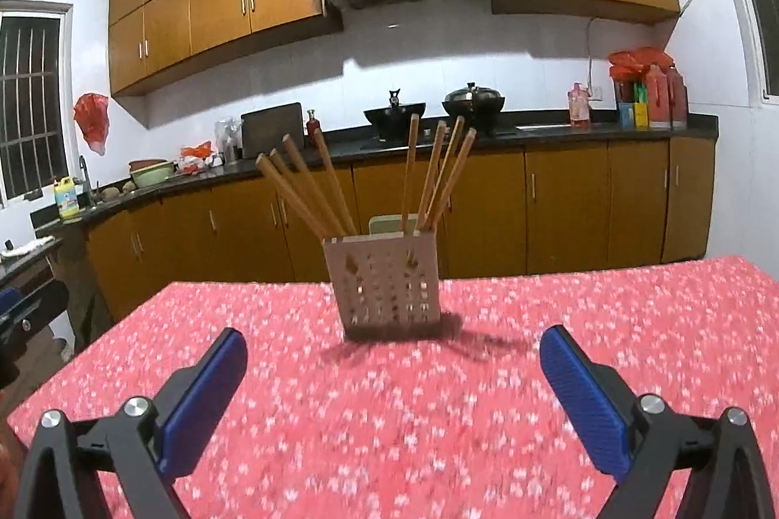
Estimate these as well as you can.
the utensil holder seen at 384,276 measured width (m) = 0.13
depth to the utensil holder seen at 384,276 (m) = 0.42
